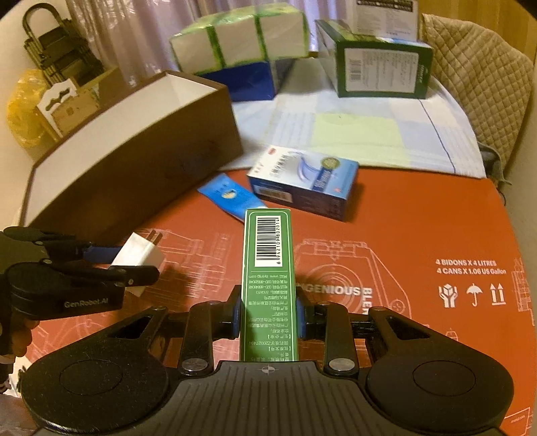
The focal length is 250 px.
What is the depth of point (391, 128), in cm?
35.6
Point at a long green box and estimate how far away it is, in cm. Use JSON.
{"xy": [268, 278], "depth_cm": 12.5}
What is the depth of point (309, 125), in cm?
38.8
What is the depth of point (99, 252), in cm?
20.4
